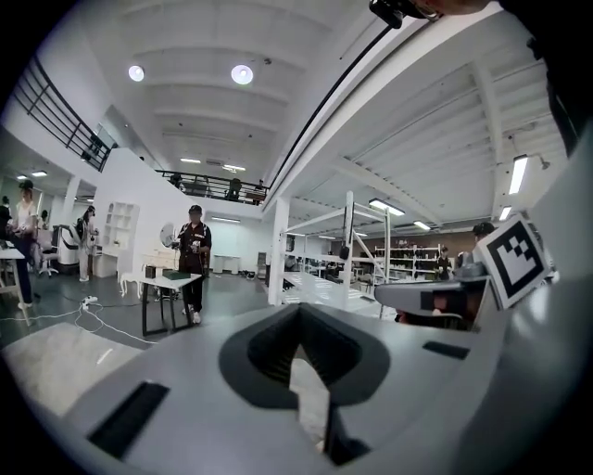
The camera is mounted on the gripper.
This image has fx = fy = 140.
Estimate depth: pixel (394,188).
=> Approximately 2.39 m.
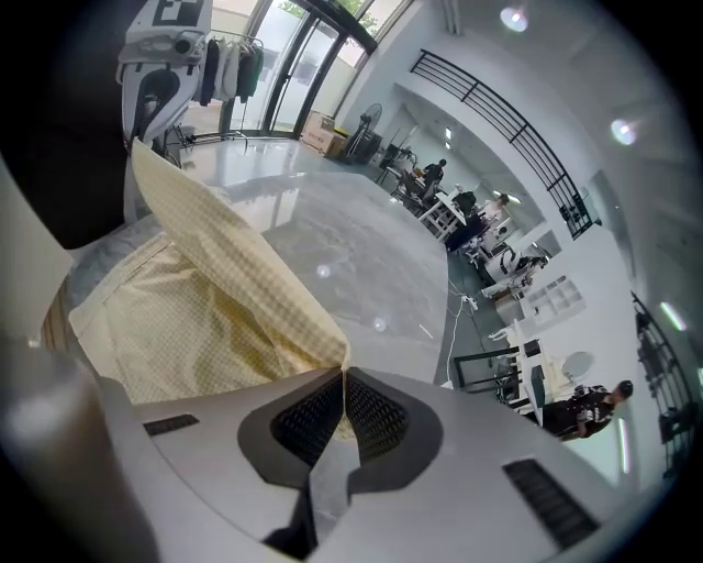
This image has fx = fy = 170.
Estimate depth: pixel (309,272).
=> Approximately 0.31 m.
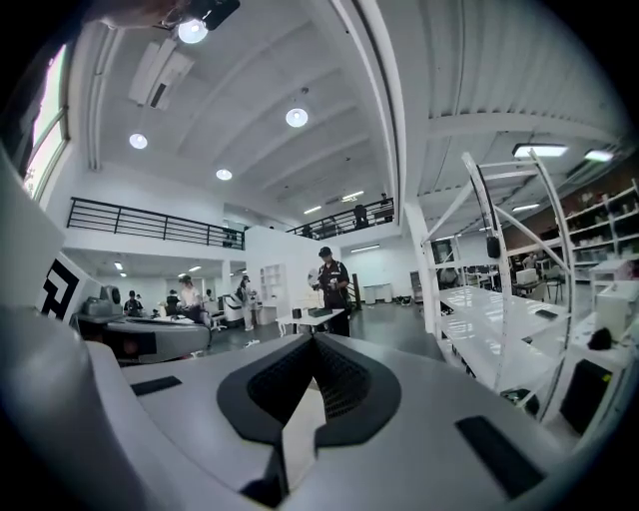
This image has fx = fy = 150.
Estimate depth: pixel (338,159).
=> Approximately 5.44 m.
